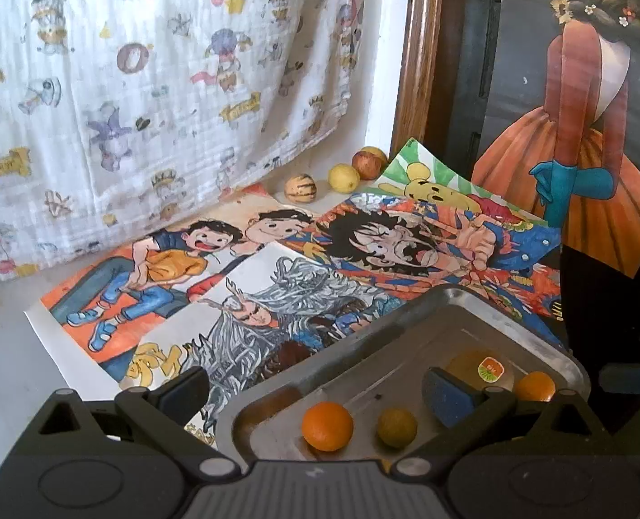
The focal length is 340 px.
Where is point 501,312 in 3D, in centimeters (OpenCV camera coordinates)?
(19.9, 5.4, 32.4)

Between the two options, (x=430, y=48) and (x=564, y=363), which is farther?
(x=430, y=48)

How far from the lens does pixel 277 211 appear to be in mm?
526

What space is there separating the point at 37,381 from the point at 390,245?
1.514ft

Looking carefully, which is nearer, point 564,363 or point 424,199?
point 564,363

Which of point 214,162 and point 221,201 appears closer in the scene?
point 214,162

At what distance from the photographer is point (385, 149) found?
778 millimetres

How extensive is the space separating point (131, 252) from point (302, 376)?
28.0 centimetres

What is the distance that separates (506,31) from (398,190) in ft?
1.937

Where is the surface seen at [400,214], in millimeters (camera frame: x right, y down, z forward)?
(135, -77, 553)

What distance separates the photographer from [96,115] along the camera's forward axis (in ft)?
0.854

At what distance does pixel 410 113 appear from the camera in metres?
0.702

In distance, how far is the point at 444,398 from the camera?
11.3 centimetres

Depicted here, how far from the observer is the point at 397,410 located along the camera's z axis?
0.210 m

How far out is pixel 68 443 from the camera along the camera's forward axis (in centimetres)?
5.1

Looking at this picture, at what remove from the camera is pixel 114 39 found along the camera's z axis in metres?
0.235

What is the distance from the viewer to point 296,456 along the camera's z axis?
0.631 ft

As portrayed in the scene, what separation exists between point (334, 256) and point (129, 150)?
27.7 cm

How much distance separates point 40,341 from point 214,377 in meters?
0.202

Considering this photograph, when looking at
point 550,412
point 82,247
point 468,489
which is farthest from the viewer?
point 82,247

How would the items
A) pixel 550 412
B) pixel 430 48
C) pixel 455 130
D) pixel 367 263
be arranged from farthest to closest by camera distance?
pixel 455 130, pixel 430 48, pixel 367 263, pixel 550 412

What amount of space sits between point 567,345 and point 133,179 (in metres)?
0.523

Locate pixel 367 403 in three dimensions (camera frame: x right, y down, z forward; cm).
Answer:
(3.7, 10.8, 23.5)
